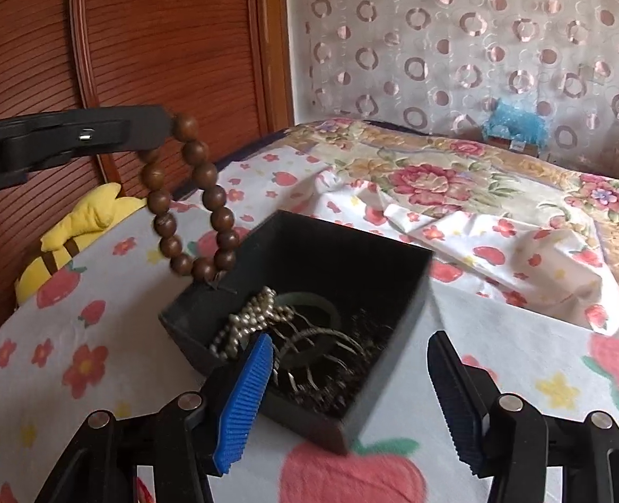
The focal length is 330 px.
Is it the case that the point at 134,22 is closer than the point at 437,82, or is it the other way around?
the point at 134,22

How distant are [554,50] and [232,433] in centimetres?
203.4

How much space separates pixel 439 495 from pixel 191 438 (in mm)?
143

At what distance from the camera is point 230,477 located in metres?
0.152

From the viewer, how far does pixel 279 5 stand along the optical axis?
5.647 feet

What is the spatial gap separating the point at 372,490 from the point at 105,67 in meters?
1.012

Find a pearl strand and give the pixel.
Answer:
[246, 321]

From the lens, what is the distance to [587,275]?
0.443 m

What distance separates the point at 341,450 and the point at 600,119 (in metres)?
2.033

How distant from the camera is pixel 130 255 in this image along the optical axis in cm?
34.0

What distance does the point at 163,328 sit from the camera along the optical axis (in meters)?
0.249

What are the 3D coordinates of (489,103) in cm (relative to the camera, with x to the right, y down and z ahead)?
(102.2, -88.0, 155.1)

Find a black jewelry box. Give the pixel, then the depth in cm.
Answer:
(384, 271), 21.9 cm

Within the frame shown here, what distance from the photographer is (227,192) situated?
87.0 cm

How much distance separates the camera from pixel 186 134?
0.136 m

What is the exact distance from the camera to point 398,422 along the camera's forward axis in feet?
0.555

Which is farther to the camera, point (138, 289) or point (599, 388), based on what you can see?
point (138, 289)

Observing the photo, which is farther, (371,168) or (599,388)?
(371,168)

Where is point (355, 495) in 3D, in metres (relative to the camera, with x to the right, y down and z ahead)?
(0.020, 0.130, 0.138)
